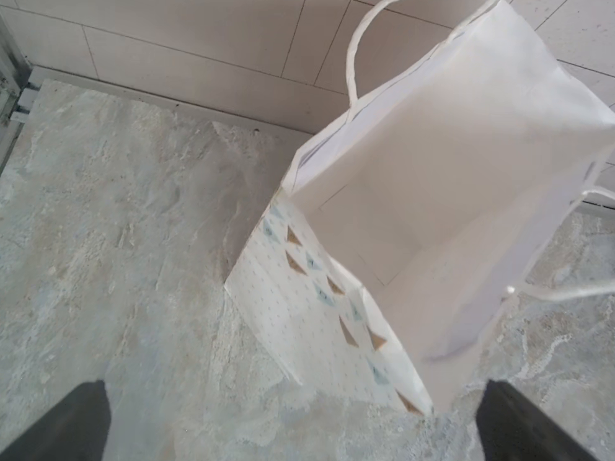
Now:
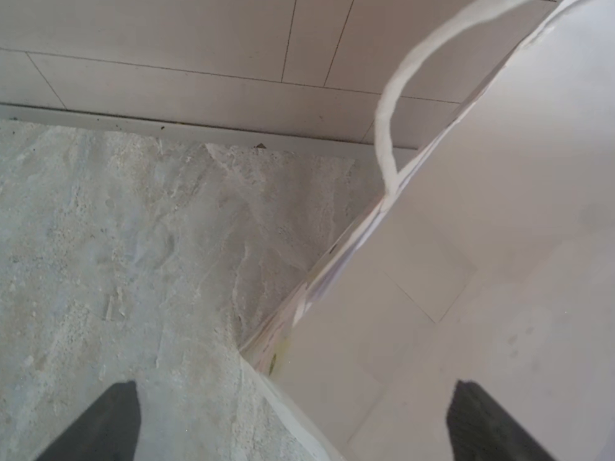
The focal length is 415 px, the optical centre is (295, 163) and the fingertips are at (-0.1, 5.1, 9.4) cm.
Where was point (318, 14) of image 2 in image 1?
[316, 25]
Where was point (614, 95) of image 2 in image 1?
[502, 94]
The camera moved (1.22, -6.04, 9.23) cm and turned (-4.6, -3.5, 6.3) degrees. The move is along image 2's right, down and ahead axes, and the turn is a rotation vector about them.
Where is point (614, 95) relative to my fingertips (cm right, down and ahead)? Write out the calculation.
In image 1: (502, 94)
Lens distortion: small
Without the rotation = (502, 94) rotated by (4.6, 3.5, -6.3) degrees = (528, 31)
Disparity in x = 528 - 614 = -86 px
Pixels from centre = 528 - 295 = 233 px
Depth = (focal length * move right - pixels from centre * move ahead) / disparity = (415 * 1.22 - 233 * 9.23) / (-86) = (506.3 - 2150.59) / (-86) = -1644.29 / (-86) = 19.1 cm
Right of the camera: about 14.8 cm
Down from the camera: about -3.0 cm
From the fingertips = (right, down, depth) - fingertips = (14.8, -3.0, 19.1) - (-0.1, 5.1, 9.4) = (14.9, -8.1, 9.7) cm
Would the fingertips close on that exact spot? no
